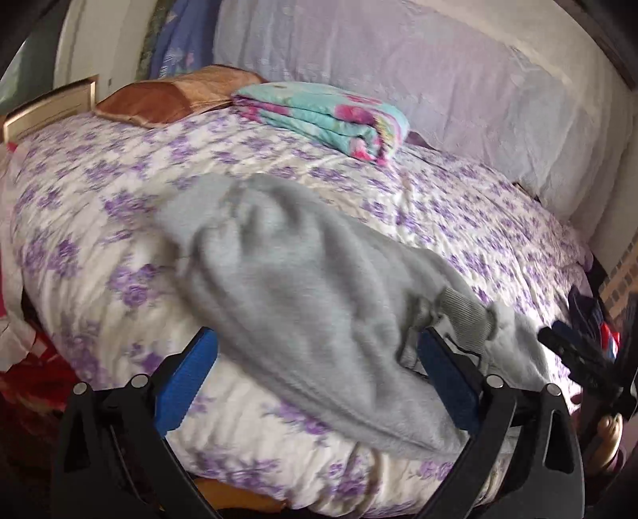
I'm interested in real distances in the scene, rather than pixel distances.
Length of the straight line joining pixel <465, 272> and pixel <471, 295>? Around 11.3 cm
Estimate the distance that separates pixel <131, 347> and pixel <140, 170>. Around 24.3 cm
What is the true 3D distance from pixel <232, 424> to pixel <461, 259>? Around 40.5 cm
